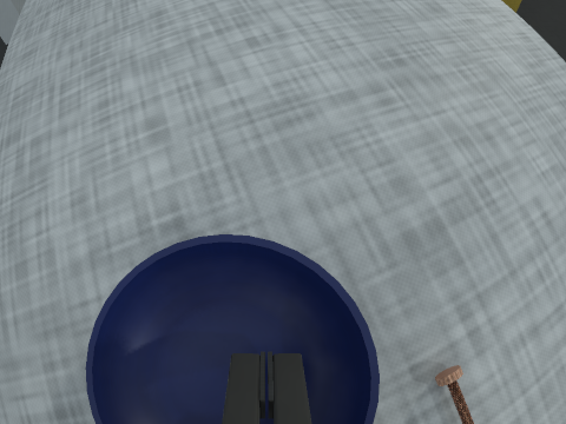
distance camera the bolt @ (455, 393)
11.2 cm.
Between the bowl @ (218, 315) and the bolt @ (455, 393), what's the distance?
10.6 cm.
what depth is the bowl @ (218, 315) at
13.3 cm.
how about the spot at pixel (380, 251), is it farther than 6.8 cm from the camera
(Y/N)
Y.
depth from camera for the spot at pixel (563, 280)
13.6 cm.
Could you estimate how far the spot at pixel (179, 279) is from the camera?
12.8 cm.
